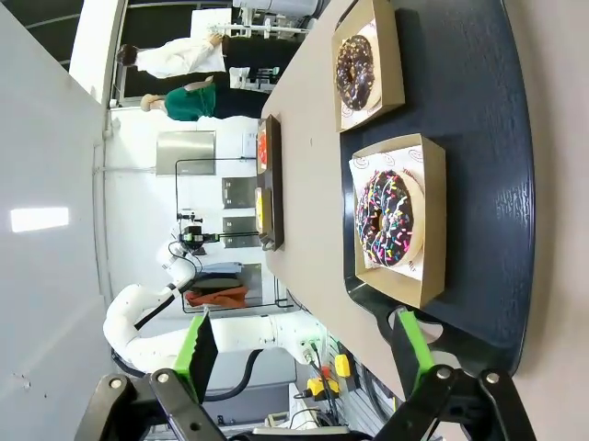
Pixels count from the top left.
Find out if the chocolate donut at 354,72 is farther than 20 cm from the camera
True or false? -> True
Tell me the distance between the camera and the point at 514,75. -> 18.0 cm
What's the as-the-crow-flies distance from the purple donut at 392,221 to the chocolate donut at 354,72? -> 18.2 cm
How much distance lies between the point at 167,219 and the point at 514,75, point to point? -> 405.6 cm
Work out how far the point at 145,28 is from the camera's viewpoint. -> 334.3 cm
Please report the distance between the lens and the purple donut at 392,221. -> 28.9 cm
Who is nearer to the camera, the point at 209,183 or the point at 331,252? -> The point at 331,252
